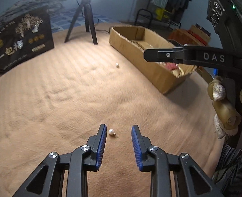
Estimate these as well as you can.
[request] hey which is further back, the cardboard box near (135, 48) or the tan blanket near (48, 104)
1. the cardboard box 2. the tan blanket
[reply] 1
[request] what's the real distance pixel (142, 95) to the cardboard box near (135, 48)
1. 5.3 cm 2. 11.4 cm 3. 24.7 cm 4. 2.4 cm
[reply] 2
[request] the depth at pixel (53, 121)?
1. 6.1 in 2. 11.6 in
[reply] 1
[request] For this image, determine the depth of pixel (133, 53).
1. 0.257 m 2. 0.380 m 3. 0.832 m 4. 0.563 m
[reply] 1
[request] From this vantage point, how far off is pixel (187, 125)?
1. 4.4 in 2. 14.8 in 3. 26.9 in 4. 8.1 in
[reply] 4
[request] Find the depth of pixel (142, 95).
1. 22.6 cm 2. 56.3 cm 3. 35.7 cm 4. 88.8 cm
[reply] 1
